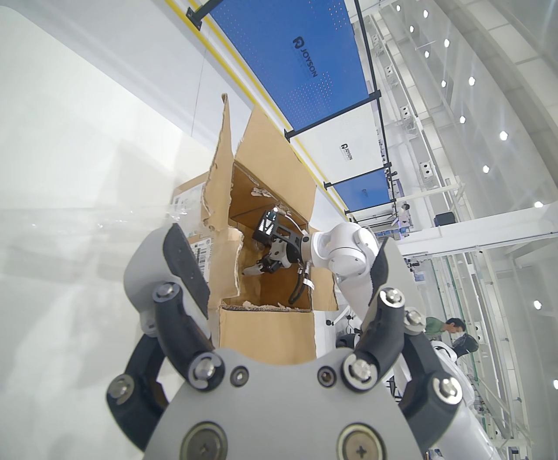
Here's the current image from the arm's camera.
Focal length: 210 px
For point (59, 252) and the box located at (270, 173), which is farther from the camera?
The box located at (270, 173).

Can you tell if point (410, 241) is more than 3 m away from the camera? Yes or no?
Yes.

